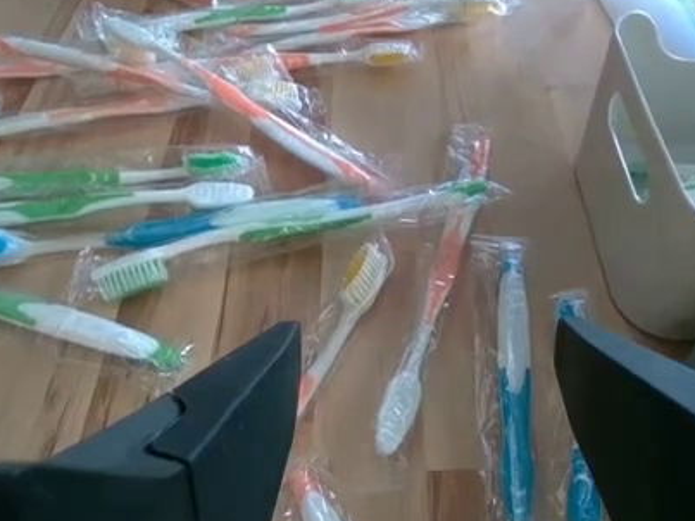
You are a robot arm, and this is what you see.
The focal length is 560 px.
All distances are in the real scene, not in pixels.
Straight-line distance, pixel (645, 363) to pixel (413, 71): 30cm.
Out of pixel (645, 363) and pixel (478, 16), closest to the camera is pixel (645, 363).
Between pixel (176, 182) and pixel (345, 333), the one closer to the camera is pixel (345, 333).
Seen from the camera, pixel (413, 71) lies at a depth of 34cm.
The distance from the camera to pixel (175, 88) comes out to 32cm.
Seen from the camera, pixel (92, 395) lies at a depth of 23cm.
